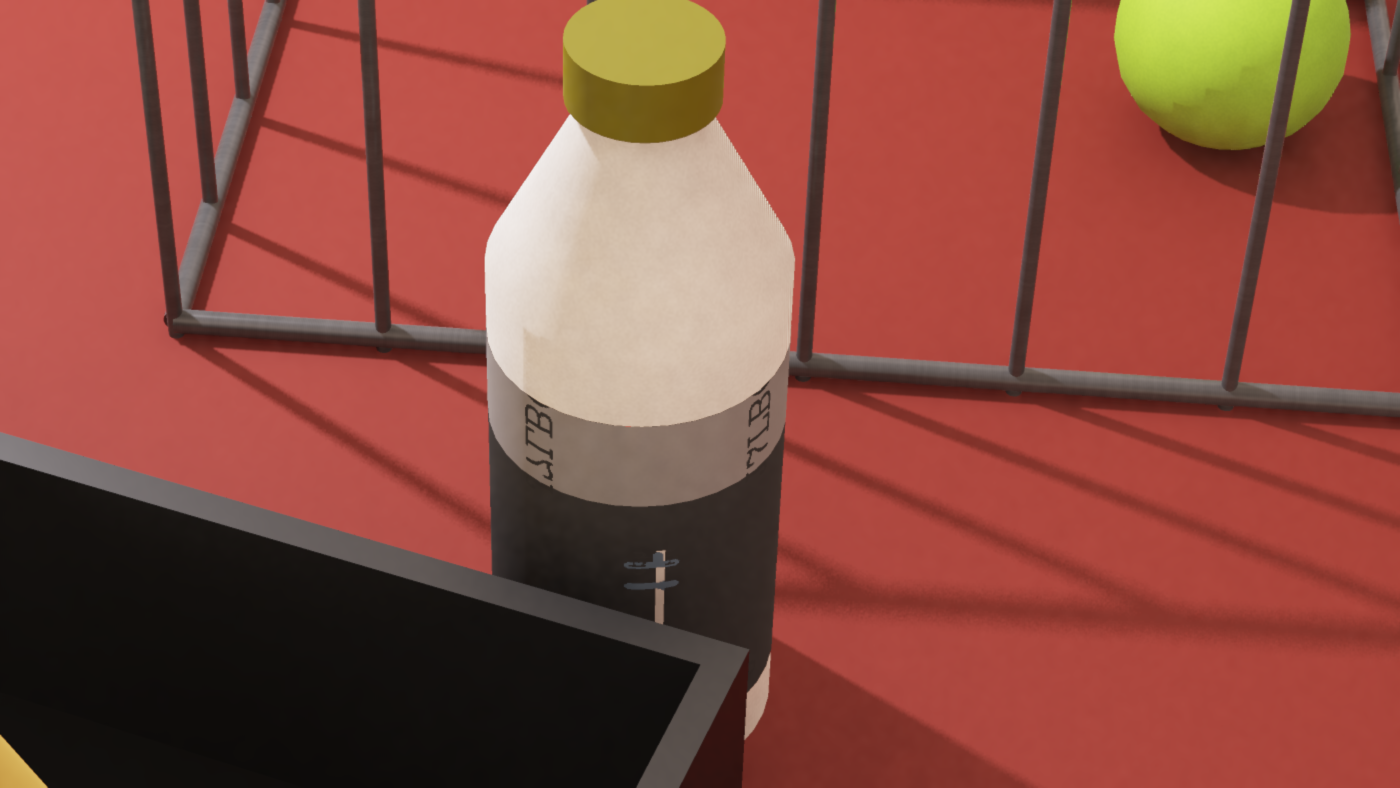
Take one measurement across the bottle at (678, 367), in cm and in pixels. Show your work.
Actual size: about 5.9 cm
Edge pixels: (487, 357), (787, 373)
Size in the image = sqrt((787 - 487)^2 + (373 - 357)^2) = 300 px
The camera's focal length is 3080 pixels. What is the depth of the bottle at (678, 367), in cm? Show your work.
Distance from the camera = focal length * actual size / size in the image = 3080 * 5.9 / 300 = 60.6 cm
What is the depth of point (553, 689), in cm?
60.2
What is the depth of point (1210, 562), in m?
0.715
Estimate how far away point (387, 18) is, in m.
0.871
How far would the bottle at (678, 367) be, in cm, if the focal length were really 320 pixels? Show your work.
Distance from the camera = focal length * actual size / size in the image = 320 * 5.9 / 300 = 6.3 cm
